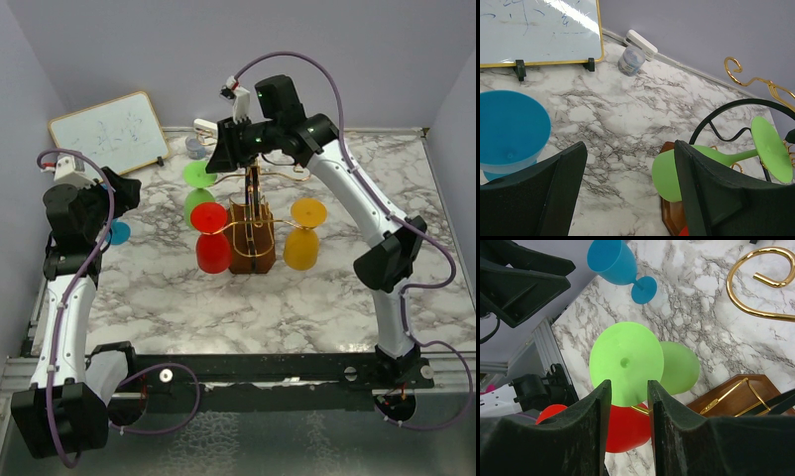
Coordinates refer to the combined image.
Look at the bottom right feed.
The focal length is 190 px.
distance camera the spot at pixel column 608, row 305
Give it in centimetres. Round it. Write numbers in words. Fifty-five centimetres.
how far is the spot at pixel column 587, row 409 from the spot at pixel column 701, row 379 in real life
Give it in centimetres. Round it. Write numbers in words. Thirty-five centimetres.
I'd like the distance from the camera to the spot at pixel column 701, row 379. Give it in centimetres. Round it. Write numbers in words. Forty centimetres.
